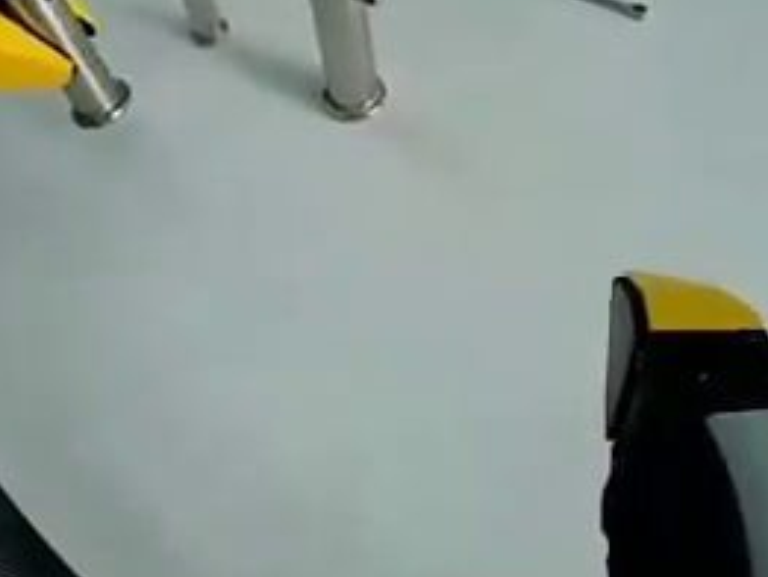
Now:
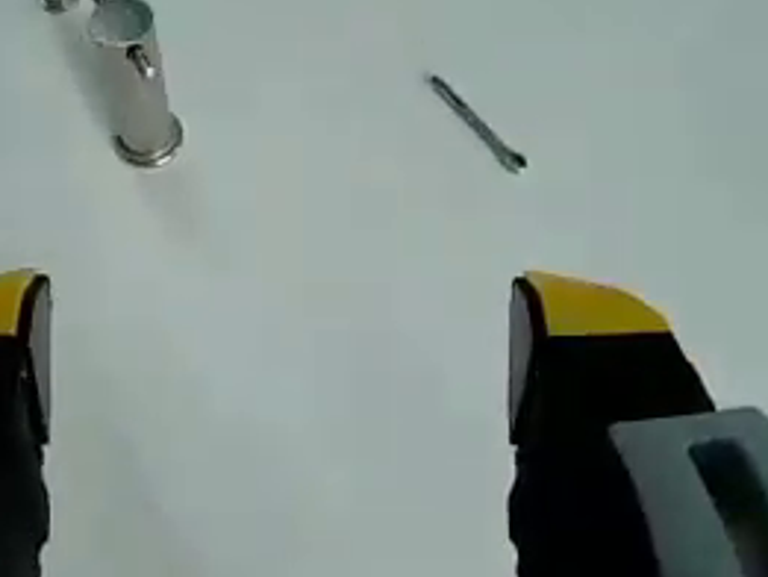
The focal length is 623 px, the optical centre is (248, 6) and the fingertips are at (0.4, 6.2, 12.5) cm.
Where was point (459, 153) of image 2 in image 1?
[595, 24]
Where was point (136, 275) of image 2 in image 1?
[400, 195]
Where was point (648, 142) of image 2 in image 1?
out of view
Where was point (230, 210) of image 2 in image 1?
[449, 121]
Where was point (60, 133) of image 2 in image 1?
[270, 123]
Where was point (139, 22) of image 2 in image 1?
out of view
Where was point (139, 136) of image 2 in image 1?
[350, 92]
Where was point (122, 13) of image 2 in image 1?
out of view
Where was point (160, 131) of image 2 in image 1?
[366, 86]
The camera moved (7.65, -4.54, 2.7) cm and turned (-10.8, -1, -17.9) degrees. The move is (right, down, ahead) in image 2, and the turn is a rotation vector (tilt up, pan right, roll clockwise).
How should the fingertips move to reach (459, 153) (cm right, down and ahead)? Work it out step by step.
In image 1: (595, 24)
Lens distortion: too large to triangulate
Estimated depth ~ 21.6 cm
Right of the camera ~ 7.7 cm
Down from the camera ~ 5.4 cm
Offset = (right, down, depth) - fingertips = (7.7, 5.4, 21.6) - (0.4, 6.2, 12.5) = (7.3, -0.8, 9.1) cm
If I closed now, would that point be between the fingertips? no
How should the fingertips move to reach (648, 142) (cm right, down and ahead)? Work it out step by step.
In image 1: out of view, so can't triangulate
Estimated depth ~ 21.5 cm
Right of the camera ~ 16.5 cm
Down from the camera ~ 5.6 cm
Offset = (right, down, depth) - fingertips = (16.5, 5.6, 21.5) - (0.4, 6.2, 12.5) = (16.1, -0.6, 9.0) cm
If I closed now, would that point be between the fingertips? no
